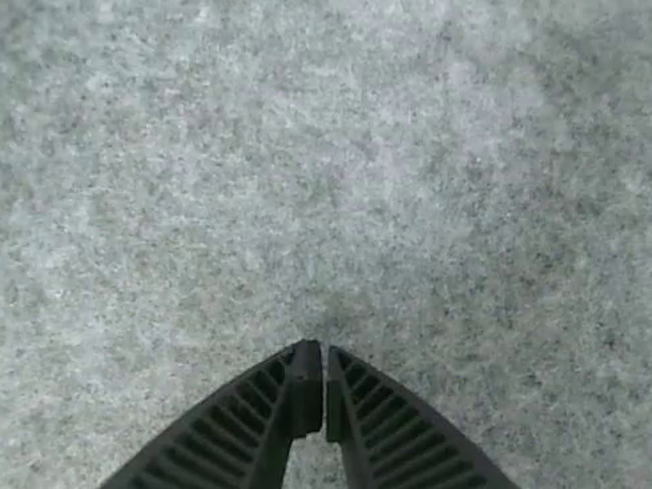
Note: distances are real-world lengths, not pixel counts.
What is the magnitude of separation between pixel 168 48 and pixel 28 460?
0.113 meters

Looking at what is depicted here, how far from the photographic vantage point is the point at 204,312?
0.526ft

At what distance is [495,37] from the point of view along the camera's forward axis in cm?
17.0

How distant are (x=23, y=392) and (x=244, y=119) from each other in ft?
0.299

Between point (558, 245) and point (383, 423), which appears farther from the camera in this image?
point (558, 245)

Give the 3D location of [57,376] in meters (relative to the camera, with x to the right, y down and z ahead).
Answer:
(-0.069, 0.034, 0.159)

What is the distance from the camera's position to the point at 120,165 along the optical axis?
0.539ft

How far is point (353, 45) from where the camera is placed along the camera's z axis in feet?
0.555

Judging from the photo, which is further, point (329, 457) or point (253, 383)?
point (329, 457)

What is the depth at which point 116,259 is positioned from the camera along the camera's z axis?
0.530ft

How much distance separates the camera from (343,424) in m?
0.114

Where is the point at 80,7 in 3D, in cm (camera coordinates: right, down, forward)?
(-6.7, -6.4, 16.9)

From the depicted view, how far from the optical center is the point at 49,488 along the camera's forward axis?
0.509 feet

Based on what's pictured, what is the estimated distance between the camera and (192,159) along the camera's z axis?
6.48 inches

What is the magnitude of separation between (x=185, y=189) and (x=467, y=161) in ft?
0.255

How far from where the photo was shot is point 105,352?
0.159 meters

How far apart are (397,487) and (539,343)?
0.286ft

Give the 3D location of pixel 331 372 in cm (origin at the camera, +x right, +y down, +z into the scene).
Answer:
(0.1, 2.6, 12.4)

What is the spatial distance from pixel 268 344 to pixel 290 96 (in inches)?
2.67

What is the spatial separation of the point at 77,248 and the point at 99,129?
0.105 ft

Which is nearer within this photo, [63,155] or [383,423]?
[383,423]
